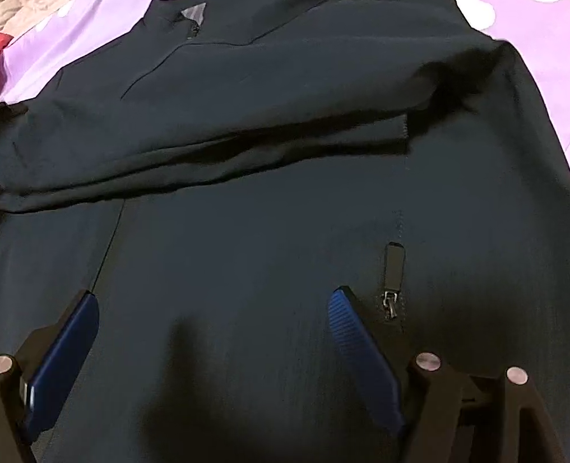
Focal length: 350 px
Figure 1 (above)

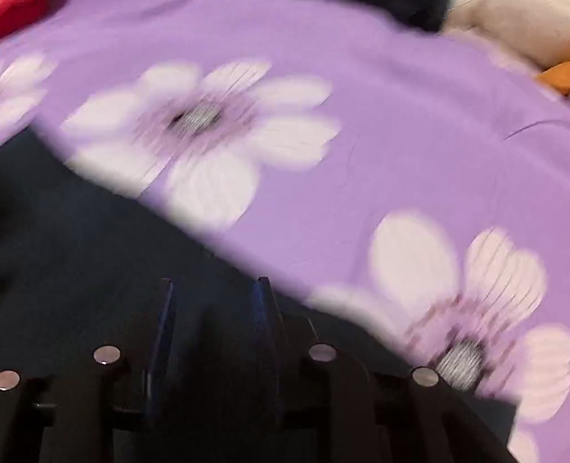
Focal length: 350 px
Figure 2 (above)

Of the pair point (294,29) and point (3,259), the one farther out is point (294,29).
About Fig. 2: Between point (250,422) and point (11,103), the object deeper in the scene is point (11,103).
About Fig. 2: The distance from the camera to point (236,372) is 171 millimetres.
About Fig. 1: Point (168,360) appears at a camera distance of 148 millimetres.
